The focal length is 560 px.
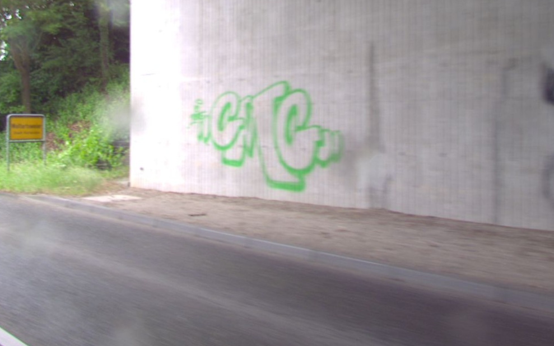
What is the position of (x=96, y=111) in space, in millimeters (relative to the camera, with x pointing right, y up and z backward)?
(-6869, 2261, -20875)

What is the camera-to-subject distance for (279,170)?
32.2 ft

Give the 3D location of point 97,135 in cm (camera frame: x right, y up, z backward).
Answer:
(-553, 111, -1703)

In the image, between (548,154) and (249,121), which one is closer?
(548,154)

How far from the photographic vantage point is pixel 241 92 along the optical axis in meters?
10.4

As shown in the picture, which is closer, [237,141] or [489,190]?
[489,190]

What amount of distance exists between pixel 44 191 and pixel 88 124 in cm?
933

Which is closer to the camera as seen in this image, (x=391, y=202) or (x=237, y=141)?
(x=391, y=202)

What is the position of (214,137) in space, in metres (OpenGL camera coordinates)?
(-1.24, 0.68, -10.94)

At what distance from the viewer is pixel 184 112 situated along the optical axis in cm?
1155

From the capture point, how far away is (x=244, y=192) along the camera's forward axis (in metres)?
10.4

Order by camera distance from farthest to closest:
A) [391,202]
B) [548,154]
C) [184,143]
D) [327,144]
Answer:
[184,143] → [327,144] → [391,202] → [548,154]

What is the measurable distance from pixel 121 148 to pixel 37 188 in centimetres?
446

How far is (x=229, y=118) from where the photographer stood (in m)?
10.6

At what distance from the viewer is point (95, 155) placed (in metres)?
15.6

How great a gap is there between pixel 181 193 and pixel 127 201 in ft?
4.70

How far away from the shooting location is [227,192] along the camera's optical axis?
10767 millimetres

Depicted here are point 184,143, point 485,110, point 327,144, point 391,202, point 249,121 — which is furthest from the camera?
point 184,143

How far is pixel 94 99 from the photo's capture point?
2231cm

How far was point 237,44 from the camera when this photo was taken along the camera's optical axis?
33.9 ft

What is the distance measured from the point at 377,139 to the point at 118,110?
12.6 m

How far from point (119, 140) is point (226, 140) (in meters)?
7.37

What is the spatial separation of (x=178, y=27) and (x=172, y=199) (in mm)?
3516
